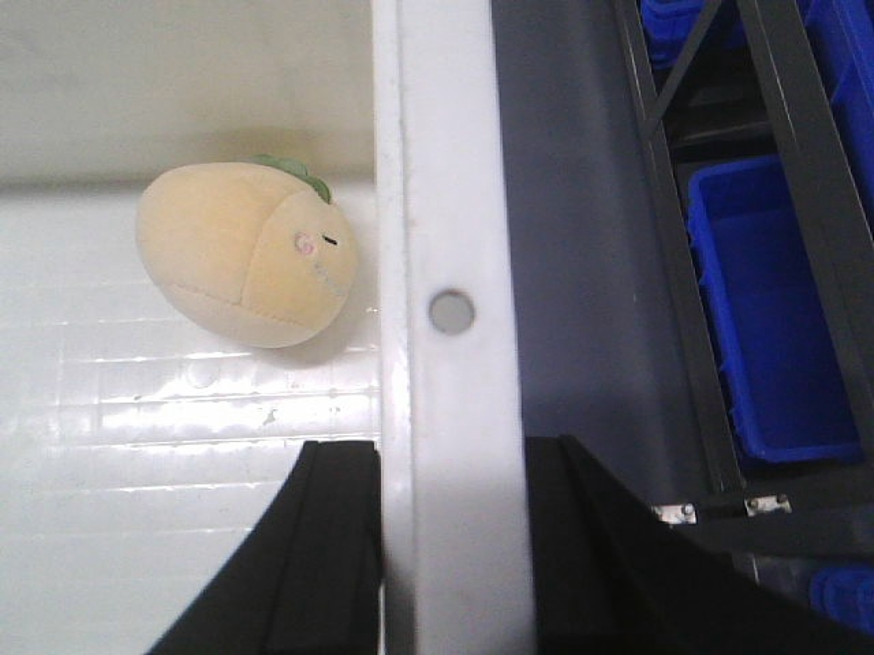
How wide do my fingers need to spread to hold the pale orange plush toy, in centimetres?
8.6 cm.
How far is the pale orange plush toy from me, looking through this camera, in centimetres?
26.6 cm.
